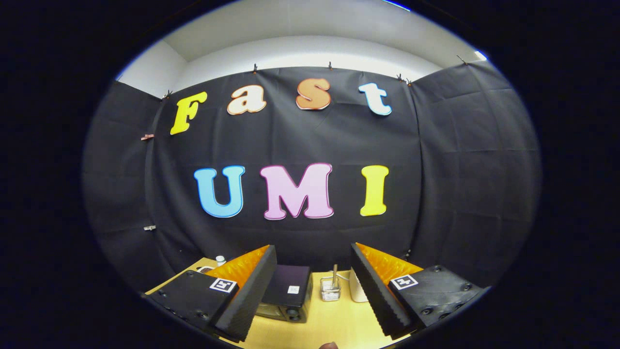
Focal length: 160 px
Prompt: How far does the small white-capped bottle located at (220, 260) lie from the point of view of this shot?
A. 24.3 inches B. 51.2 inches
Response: A

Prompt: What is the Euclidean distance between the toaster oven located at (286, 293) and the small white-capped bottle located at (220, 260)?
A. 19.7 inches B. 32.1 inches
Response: A

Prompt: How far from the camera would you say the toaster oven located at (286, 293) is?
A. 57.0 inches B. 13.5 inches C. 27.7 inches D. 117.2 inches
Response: B

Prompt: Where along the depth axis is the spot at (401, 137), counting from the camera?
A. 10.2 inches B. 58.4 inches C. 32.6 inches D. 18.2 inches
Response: C

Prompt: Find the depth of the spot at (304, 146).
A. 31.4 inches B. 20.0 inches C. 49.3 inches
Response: A

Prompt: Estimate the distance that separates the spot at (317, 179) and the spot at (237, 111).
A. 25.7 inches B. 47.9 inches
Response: A

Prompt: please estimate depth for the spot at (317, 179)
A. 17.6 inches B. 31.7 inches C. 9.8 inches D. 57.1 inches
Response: B

